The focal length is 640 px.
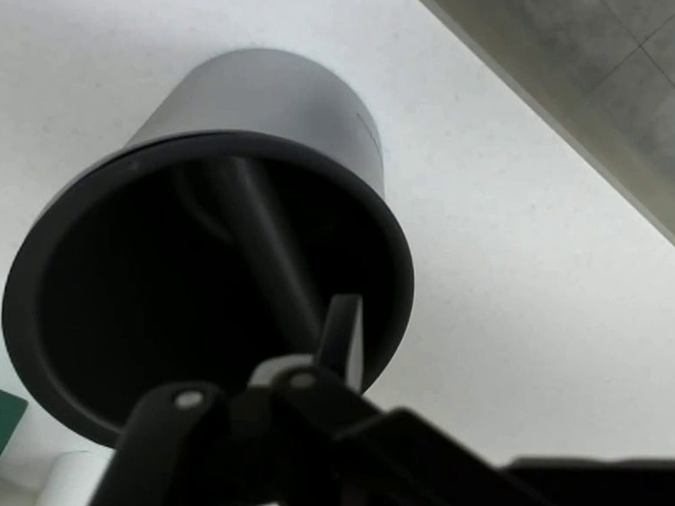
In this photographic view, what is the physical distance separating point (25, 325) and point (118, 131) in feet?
0.613

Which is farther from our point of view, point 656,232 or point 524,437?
point 524,437

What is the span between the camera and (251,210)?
0.918ft

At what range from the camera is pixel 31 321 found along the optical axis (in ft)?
0.938

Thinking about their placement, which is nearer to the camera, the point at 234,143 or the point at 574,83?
the point at 234,143

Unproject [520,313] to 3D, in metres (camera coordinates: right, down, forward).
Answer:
(0.150, 0.050, 0.507)

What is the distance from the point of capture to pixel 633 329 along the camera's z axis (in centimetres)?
51.1

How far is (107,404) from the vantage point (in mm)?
320

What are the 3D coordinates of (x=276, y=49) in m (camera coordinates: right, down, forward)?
(-0.036, -0.124, 0.396)

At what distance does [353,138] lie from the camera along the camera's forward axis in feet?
1.116

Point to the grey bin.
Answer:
[273,91]

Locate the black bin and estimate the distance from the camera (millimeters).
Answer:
(143,317), 372 millimeters

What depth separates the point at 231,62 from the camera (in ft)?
1.236

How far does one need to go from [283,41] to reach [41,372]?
22.6 cm

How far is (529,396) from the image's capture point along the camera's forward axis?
56.4 cm

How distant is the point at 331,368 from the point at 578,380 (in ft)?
1.587

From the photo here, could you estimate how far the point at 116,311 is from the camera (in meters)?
0.355

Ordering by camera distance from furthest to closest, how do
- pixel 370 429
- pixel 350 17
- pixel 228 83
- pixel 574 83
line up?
1. pixel 574 83
2. pixel 350 17
3. pixel 228 83
4. pixel 370 429

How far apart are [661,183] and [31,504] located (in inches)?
52.80
